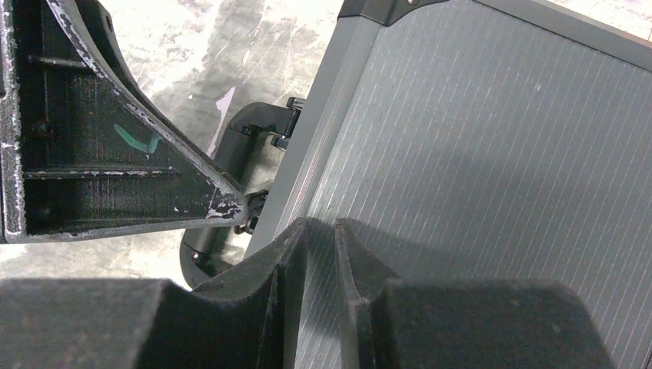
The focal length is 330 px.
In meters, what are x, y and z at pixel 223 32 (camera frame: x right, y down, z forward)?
(-0.082, -0.114, 0.252)

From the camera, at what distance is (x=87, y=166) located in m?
0.126

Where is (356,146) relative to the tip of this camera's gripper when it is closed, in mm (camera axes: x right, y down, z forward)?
(17, -35, 4)

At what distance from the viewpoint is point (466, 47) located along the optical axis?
15.3 cm

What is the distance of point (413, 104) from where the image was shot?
6.02 inches

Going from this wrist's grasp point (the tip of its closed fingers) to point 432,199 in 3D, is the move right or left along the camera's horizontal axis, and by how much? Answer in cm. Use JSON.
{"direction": "right", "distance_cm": 5.2}

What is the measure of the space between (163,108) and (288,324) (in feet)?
0.714

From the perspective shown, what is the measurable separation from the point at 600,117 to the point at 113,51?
0.232 metres

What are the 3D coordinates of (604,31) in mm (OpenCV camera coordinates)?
(128, -71, 155)

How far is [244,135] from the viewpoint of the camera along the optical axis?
230 mm

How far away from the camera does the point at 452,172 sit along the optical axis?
0.153m

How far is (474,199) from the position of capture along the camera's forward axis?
153 mm

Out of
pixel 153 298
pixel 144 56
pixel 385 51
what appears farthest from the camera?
pixel 144 56

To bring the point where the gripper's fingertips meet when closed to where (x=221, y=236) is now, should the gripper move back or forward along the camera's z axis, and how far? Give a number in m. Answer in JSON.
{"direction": "forward", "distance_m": 0.092}

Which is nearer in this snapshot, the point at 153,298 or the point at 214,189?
the point at 153,298

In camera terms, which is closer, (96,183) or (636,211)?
(96,183)

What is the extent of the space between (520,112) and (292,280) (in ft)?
0.420

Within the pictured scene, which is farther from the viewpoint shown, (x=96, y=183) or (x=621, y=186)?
(x=621, y=186)

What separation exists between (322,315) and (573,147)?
5.52 inches

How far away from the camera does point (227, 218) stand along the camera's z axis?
0.494ft

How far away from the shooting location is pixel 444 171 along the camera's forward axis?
0.153 meters

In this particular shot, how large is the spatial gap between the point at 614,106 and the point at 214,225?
0.193 metres

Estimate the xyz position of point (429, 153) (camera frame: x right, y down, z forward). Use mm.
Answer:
(45, -14, 153)

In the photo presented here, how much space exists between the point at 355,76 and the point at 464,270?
0.335 ft

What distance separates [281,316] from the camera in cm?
8.3

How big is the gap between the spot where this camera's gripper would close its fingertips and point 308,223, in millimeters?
6

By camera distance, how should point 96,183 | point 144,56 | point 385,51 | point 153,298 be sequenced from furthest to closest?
point 144,56 > point 385,51 > point 96,183 > point 153,298
